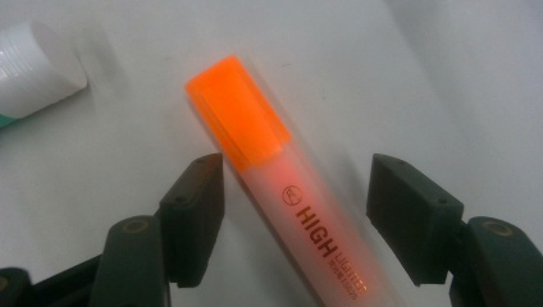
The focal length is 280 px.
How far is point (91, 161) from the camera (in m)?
0.112
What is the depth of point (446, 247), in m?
0.067
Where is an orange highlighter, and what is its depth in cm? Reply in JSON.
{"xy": [307, 219], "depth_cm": 9.9}
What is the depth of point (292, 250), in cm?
10.4
